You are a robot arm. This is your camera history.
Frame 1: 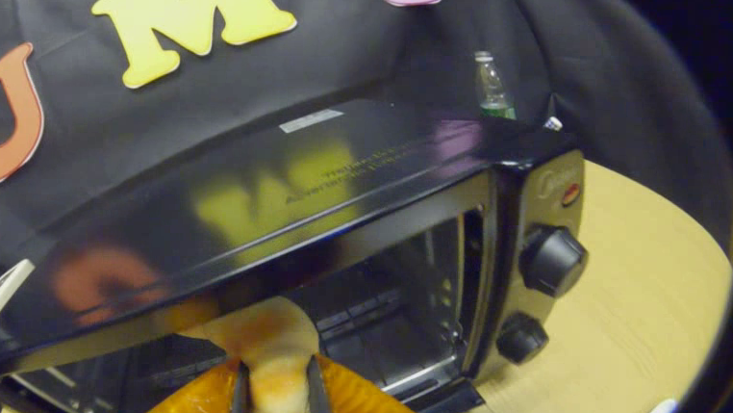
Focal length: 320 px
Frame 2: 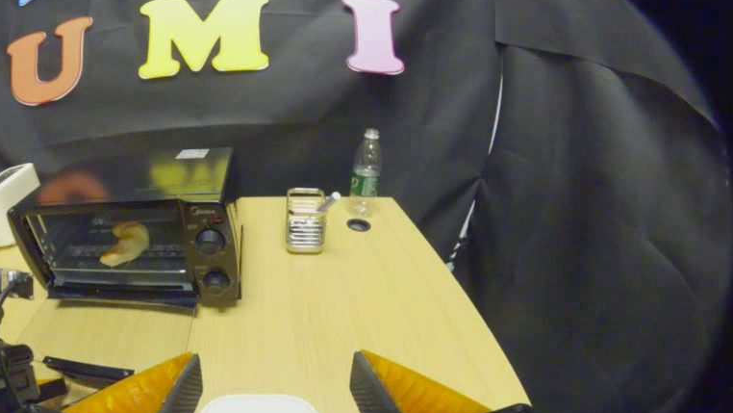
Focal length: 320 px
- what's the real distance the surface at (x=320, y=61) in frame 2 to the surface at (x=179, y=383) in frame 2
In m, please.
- Roughly 0.846 meters.
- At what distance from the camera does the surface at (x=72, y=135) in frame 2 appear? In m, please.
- Depth: 0.534 meters.
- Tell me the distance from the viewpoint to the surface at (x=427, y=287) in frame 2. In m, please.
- The surface at (x=427, y=287) in frame 2 sits about 0.535 meters away.
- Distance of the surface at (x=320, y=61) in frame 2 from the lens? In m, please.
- Maybe 0.745 meters.
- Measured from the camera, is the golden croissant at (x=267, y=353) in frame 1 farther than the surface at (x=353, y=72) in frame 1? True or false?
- false
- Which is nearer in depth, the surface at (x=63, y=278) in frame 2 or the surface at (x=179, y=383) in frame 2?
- The surface at (x=179, y=383) in frame 2 is closer.
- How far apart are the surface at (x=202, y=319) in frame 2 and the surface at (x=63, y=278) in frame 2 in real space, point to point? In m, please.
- It comes to 0.260 meters.
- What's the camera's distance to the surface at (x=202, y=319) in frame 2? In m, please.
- Around 0.372 meters.
